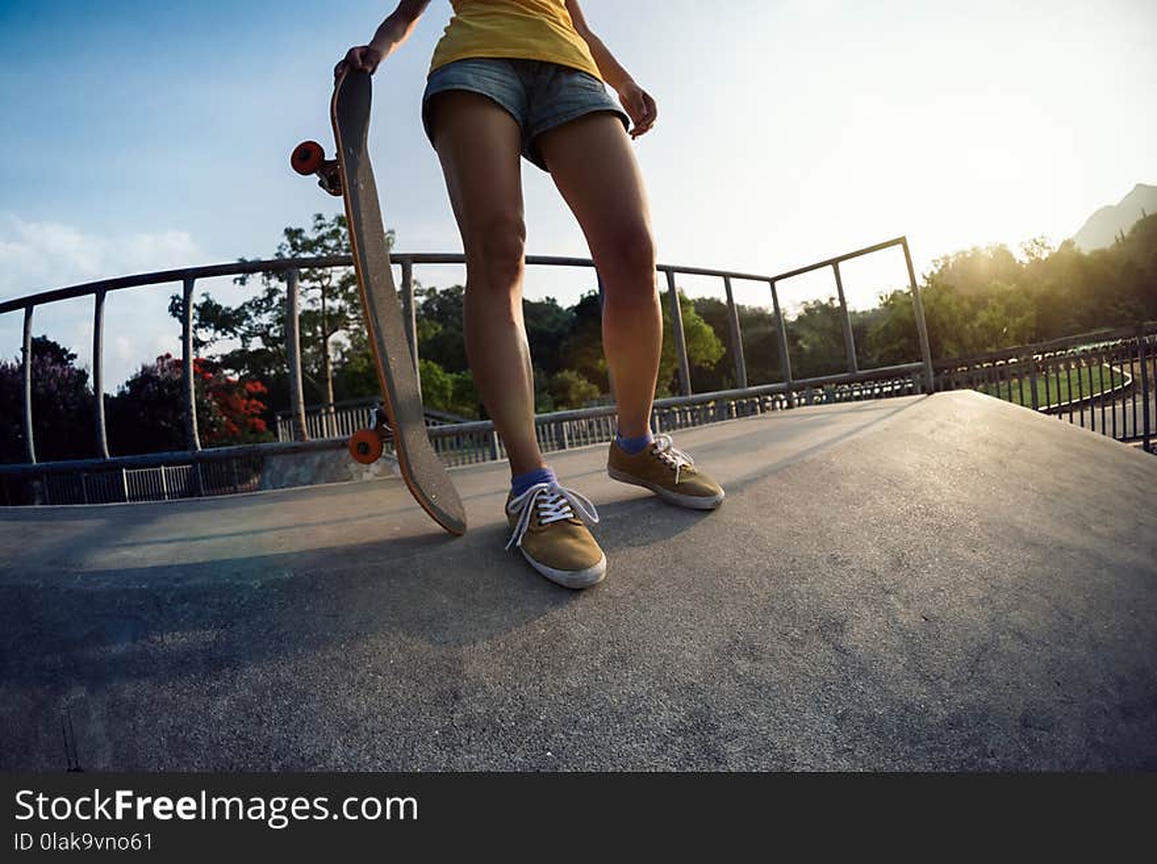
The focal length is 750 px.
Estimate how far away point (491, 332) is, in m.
1.22
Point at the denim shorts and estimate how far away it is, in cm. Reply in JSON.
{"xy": [525, 95], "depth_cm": 127.9}
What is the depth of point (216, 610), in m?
0.97
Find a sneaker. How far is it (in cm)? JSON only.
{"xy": [665, 474], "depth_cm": 137.8}
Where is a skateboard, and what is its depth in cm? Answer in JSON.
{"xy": [381, 308], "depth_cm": 125.7}
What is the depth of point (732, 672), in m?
0.94
